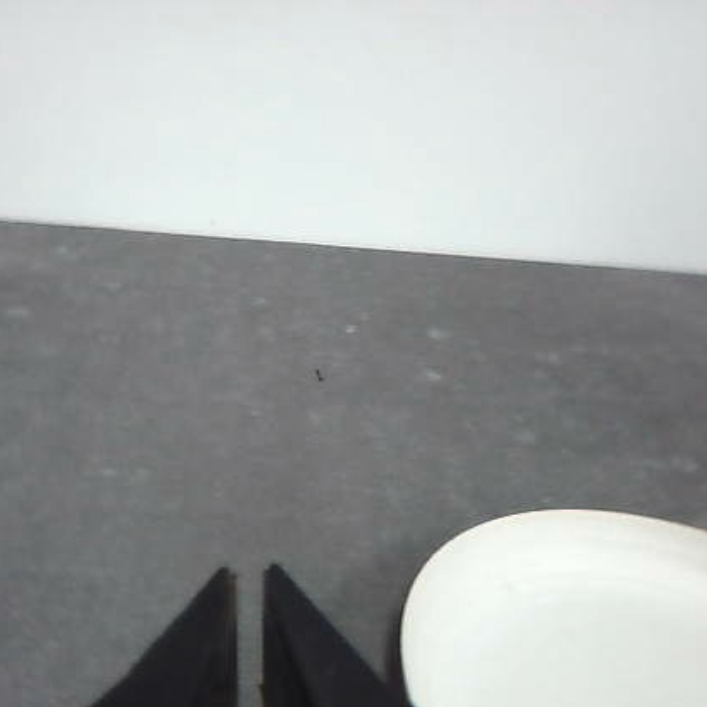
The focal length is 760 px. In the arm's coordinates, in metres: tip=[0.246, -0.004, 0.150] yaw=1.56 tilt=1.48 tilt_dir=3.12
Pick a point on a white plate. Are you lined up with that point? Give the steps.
White plate: pixel (593, 650)
Spot straight below the gripper: below the image
Gap right in the image ≈ 0.144 m
Gap up in the image ≈ 0.134 m
Image right, in the arm's axes = (cos(yaw), sin(yaw)) = (cos(1.56), sin(1.56)) = (0.011, 1.000)
Image up, in the arm's axes = (-sin(yaw), cos(yaw)) = (-1.000, 0.011)
Move = gap right · image right + gap up · image up = 0.144 · (0.011, 1.000) + 0.134 · (-1.000, 0.011) = (-0.132, 0.145) m
Goal = tip + move = (0.246, -0.004) + (-0.132, 0.145) = (0.114, 0.141) m
Length of the move = √((-0.132)² + 0.145²) = 0.196 m
Lined up (within 0.02 m)? 0.196 ≥ 0.02, so no
